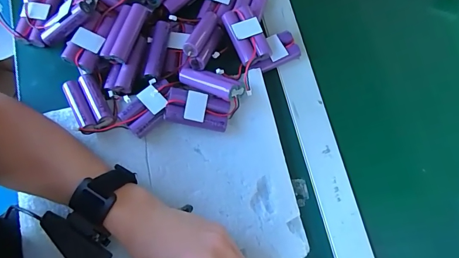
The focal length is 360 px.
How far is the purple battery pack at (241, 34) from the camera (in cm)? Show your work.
Edge pixels: (235, 9), (258, 59)
Actual size ≈ 6.4 cm
Size in the image = √((258 − 235)² + (59 − 9)²) = 55 px
Distance = focal length × actual size ÷ size in the image = 360 × 6.4 ÷ 55 = 41.9 cm
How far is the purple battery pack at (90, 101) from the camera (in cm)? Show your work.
Edge pixels: (80, 75), (103, 127)
Actual size ≈ 6.1 cm
Size in the image = √((103 − 80)² + (127 − 75)²) = 57 px
Distance = focal length × actual size ÷ size in the image = 360 × 6.1 ÷ 57 = 38.5 cm
